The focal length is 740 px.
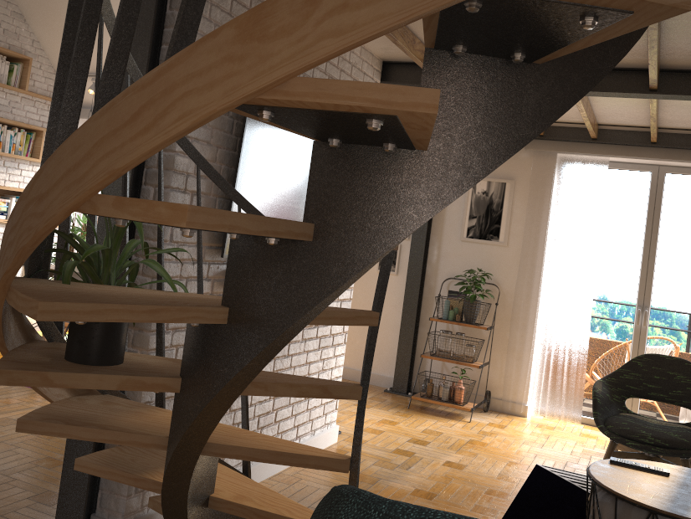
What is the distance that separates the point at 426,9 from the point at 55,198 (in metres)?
0.80

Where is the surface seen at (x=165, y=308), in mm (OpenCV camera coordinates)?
(-410, 111, 1694)

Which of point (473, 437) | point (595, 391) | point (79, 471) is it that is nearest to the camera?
point (79, 471)

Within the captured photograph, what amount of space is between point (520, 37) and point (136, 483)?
1.94 m

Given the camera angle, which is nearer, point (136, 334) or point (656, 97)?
point (136, 334)

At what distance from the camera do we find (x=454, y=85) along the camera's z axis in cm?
160

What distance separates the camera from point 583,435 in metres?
5.99

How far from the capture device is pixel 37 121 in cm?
785

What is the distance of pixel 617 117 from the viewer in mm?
5673

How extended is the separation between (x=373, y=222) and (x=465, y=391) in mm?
5196

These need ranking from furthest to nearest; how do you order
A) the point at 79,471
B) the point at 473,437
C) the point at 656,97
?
the point at 473,437 → the point at 656,97 → the point at 79,471

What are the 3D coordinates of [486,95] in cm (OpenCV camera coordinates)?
(31, -36, 161)

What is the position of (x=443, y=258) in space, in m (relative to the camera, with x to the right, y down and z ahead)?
(0.88, -0.01, 6.68)

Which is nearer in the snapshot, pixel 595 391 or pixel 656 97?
pixel 656 97

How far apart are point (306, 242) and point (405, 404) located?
4763 millimetres

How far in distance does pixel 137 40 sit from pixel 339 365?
2.59m

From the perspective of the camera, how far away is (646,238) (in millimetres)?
6237

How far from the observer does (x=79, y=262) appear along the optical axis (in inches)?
73.0

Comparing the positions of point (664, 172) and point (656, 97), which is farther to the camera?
point (664, 172)

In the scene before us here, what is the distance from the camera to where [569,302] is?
20.5ft

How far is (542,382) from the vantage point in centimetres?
627

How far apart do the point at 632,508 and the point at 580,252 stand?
394cm

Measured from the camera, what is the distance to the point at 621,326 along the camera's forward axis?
632cm
